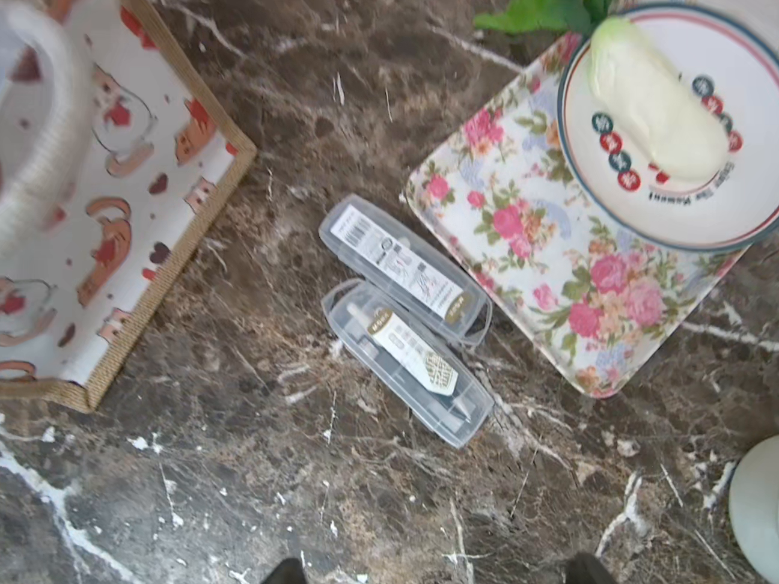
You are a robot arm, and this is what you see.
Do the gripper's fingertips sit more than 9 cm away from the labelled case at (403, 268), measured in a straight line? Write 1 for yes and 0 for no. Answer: 1
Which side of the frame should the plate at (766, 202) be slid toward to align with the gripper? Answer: left
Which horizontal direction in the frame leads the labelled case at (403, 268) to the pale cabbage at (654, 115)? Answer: right
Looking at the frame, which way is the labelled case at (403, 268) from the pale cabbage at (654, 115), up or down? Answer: down
